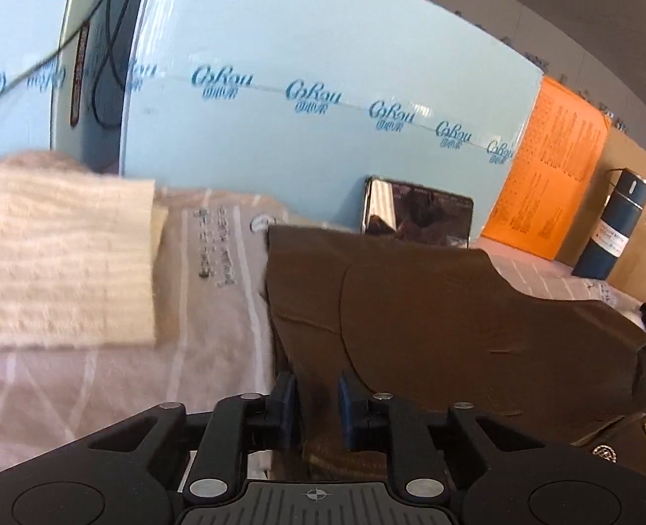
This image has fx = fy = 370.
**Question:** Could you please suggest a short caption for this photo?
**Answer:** Gripper facing folded brown clothing

**Question:** The bed seen at 69,395 further away than the pale blue box seen at 317,148?
**Answer:** No.

**Question:** Looking at this photo, what's the depth of the point at 464,109?
**Answer:** 37.0 cm.

**Question:** Tell me the distance between the camera and the point at 538,167.
**Answer:** 49.1 cm.

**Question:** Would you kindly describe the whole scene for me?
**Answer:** A dark two-jawed gripper faces a brown garment lying on a pale, patterned fabric surface, with a folded cream cloth to the left. Behind them are light blue boxes with blue lettering, a shiny dark phone, an orange panel with printed text and a dark blue cylinder with a white label.

**Question:** closer to camera: the phone seen at 418,214 or the point seen at 35,256?
**Answer:** The point seen at 35,256.

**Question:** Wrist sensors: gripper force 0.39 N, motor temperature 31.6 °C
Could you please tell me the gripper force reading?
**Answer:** 0.39 N

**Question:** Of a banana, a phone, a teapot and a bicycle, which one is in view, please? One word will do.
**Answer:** Phone

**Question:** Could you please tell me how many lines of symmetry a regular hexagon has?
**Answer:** A regular hexagon has six lines of symmetry.

